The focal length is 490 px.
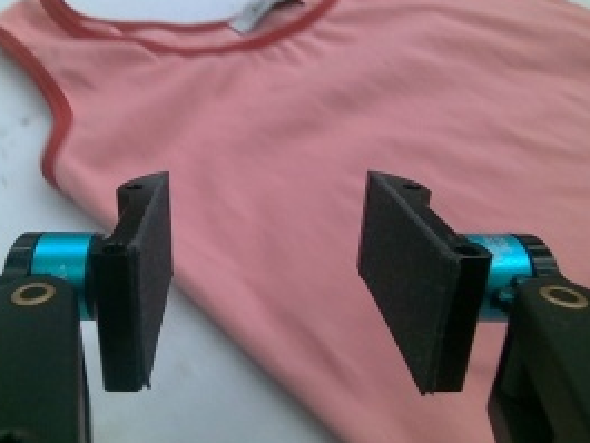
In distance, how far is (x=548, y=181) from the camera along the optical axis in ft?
0.75

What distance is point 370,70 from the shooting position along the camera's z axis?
10.80 inches

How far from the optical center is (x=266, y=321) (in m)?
0.17

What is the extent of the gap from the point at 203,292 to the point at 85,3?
23.9cm

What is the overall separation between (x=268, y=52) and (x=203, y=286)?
0.16m

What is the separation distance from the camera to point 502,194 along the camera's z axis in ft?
0.72

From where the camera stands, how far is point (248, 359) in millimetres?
161

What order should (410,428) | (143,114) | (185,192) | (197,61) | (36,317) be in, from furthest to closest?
(197,61) → (143,114) → (185,192) → (410,428) → (36,317)

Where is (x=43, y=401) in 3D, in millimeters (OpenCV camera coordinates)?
(-27, 19, 49)

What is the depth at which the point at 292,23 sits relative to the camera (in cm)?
29.2

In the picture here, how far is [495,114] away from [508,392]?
0.20 metres

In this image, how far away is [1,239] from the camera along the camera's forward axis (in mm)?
179

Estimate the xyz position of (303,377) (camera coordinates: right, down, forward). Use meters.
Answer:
(0.002, 0.050, 0.159)

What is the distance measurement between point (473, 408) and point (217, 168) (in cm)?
13.3

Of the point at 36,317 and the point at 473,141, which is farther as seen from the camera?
the point at 473,141

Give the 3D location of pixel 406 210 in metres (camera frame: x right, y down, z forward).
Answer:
(0.020, -0.002, 0.093)

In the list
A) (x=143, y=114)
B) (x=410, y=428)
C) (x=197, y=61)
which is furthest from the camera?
(x=197, y=61)

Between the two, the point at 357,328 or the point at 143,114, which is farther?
the point at 143,114

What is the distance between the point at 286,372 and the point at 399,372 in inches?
1.45

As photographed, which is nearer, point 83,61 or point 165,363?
point 165,363

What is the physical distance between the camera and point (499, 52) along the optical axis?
29.7 cm

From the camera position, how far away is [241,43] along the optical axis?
0.27 meters

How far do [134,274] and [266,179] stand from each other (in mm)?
142
